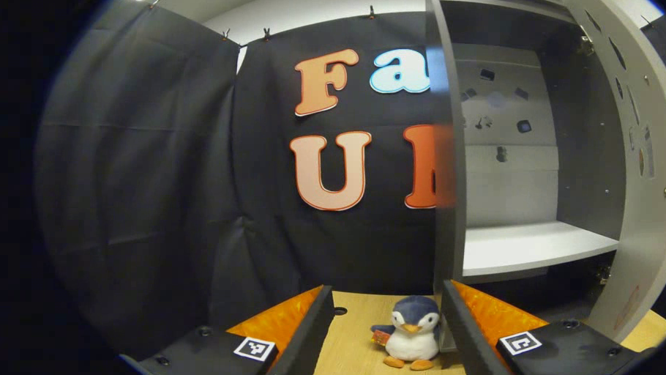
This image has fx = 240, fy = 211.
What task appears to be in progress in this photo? The gripper appears to be about to pick up the object positioned between its jaws.
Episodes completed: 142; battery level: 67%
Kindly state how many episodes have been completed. A total of 142 episodes have been completed.
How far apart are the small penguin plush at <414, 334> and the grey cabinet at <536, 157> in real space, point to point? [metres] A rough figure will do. 0.59
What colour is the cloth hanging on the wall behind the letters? The cloth hanging behind the letters is black.
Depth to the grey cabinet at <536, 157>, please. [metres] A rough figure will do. 0.45
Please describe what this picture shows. The picture shows a gripper with orange fingers reaching towards a penguin plush toy on a wooden surface, beside an open grey cabinet and in front of a black cloth bearing large letters.
